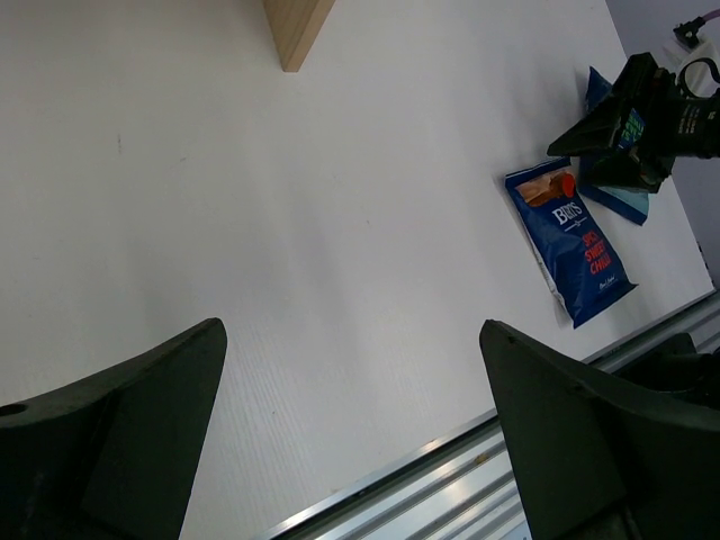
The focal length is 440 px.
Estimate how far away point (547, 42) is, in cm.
61.8
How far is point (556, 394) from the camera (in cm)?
9.6
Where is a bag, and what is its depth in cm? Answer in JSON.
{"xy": [583, 270], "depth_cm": 49.9}
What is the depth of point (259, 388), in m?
0.346
